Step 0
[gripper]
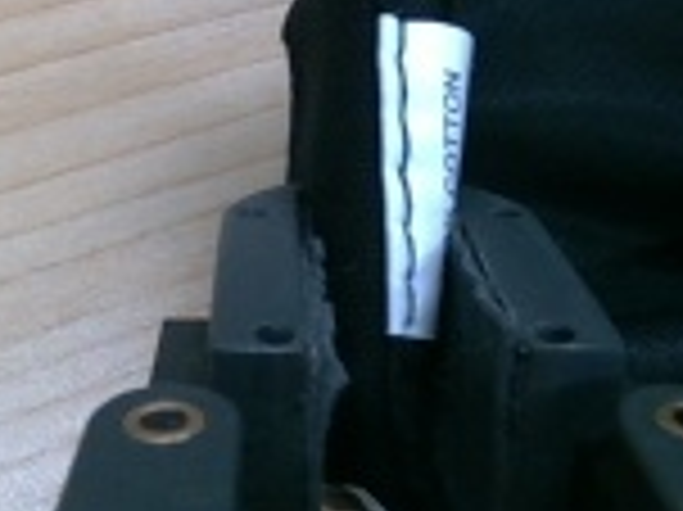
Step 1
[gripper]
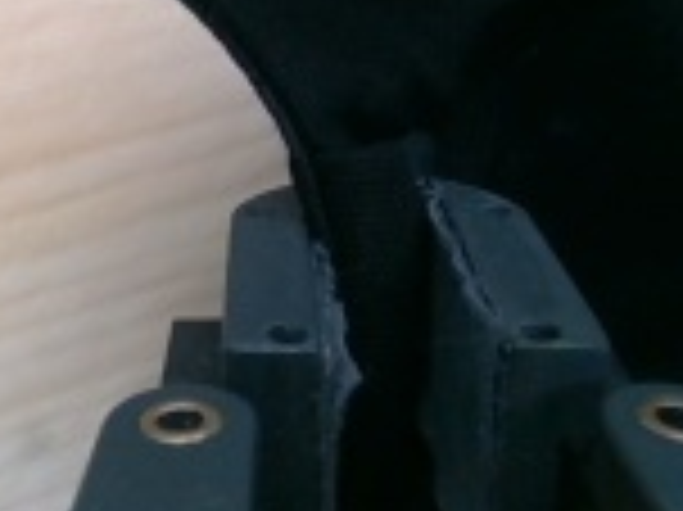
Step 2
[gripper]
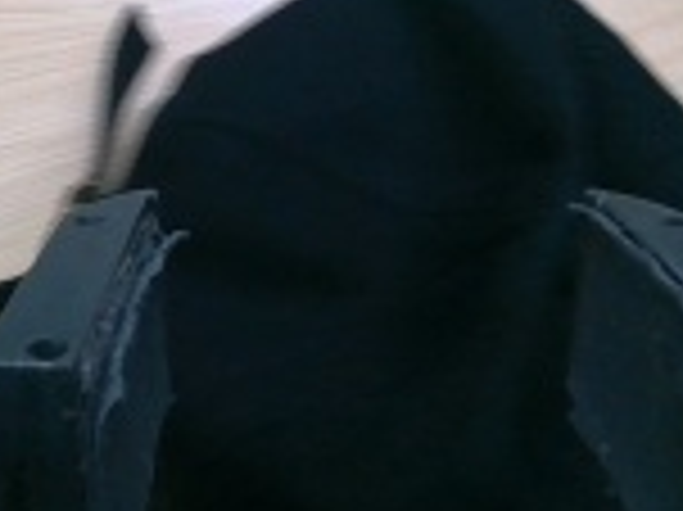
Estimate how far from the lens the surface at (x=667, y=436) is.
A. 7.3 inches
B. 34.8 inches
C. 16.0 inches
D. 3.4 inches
D
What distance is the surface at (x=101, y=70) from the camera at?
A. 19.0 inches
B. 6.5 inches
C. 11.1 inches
C
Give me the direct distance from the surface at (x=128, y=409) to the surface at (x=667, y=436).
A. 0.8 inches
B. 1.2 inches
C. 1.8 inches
C
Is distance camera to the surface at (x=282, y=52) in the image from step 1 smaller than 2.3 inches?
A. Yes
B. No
B
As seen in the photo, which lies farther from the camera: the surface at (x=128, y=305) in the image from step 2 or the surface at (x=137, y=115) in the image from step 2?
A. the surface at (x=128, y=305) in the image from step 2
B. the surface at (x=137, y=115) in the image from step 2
B
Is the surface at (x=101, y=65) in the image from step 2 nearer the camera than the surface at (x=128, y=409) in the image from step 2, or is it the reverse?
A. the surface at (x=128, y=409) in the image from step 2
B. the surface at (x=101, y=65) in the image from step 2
A
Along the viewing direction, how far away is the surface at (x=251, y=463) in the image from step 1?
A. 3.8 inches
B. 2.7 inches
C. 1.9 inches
B
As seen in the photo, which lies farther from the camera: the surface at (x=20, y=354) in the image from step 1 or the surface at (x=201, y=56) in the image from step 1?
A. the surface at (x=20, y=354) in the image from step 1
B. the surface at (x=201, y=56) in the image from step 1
B
